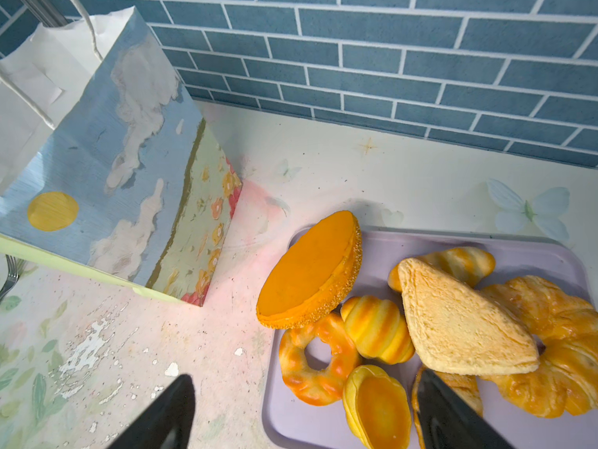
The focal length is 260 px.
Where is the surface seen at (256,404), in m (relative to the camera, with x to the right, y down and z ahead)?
(-0.056, 0.220, 0.338)

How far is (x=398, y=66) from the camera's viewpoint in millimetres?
391

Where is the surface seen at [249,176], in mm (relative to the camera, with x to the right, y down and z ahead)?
(-91, -81, 493)

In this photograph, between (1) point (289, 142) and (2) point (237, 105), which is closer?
(1) point (289, 142)

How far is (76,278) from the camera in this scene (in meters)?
0.468

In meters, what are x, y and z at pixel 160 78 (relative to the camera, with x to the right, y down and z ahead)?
(-0.137, -0.136, 0.270)

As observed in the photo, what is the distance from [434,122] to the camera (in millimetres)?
445

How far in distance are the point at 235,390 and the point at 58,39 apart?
1.301ft

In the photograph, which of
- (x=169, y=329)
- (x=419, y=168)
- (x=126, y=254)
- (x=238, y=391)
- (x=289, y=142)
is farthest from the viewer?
(x=289, y=142)

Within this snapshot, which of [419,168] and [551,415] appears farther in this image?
[419,168]

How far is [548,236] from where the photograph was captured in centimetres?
35.8

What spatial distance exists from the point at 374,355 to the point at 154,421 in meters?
0.270

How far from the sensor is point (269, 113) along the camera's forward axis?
0.542 m

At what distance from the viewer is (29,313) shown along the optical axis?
0.457m

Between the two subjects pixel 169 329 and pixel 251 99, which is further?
pixel 251 99

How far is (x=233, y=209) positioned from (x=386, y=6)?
1.125 feet

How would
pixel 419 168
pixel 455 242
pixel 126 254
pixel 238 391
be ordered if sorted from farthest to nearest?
pixel 419 168
pixel 455 242
pixel 238 391
pixel 126 254

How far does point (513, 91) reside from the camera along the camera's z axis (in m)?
0.361

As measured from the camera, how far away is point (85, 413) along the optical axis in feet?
1.222

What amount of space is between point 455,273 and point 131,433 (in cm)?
34.9

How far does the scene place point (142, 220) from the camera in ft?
0.888

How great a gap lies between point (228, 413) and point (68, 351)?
28.8 cm

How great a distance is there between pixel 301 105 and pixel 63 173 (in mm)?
415
